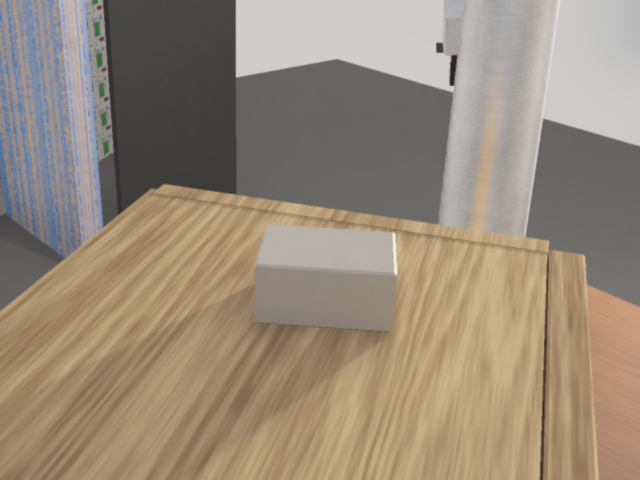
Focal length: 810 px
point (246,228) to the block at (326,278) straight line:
0.08 meters
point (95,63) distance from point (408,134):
1.91 meters
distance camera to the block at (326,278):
0.26 meters
